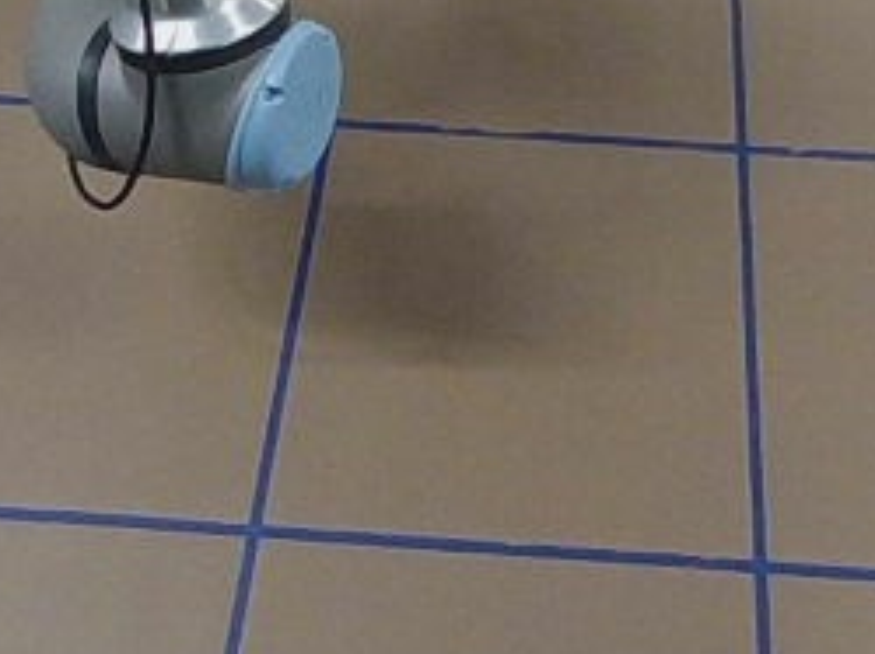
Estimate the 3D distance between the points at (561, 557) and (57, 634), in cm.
38.7
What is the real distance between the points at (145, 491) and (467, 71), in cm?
50.3
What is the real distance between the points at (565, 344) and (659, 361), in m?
0.082
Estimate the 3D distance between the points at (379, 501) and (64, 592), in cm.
24.9
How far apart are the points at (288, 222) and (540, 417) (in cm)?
30.0
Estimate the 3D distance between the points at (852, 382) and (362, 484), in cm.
42.0
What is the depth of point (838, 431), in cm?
107.1
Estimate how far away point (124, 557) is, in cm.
100.8
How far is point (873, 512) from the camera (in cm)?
102.9
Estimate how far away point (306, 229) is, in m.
1.187
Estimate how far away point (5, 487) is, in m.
1.039
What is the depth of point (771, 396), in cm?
108.6
